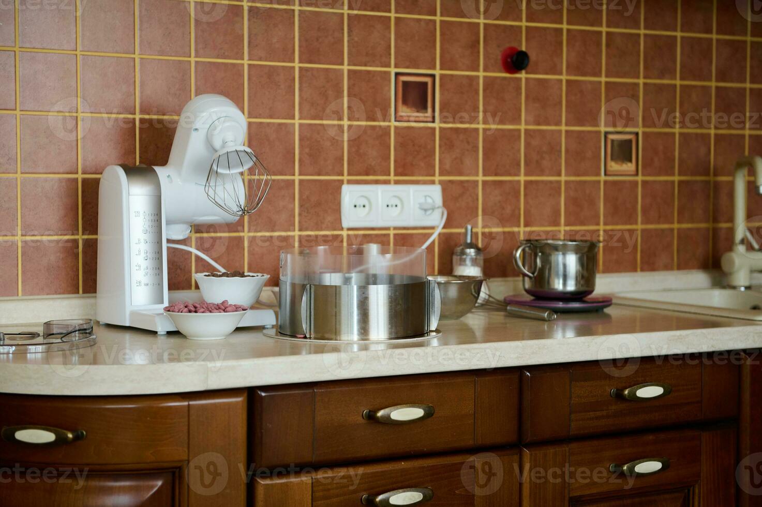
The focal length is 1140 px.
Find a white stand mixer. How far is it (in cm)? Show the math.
Pixel: (173, 210)
Endpoints: (102, 323), (237, 107)
Size in pixels = √((237 − 102)² + (323 − 107)²) = 255 px
Physical size ≈ 39.4 cm
Depth = focal length × physical size ÷ size in pixels = 1140 × 39.4 ÷ 255 = 176.1 cm
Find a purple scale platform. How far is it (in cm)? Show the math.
Pixel: (562, 304)
Endpoints: (503, 299), (610, 305)
Size in pixels = √((610 − 503)² + (305 − 299)²) = 107 px
Physical size ≈ 18.6 cm
Depth = focal length × physical size ÷ size in pixels = 1140 × 18.6 ÷ 107 = 198.2 cm
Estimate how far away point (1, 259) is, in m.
1.860
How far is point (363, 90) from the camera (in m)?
2.064
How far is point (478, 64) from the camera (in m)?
2.143
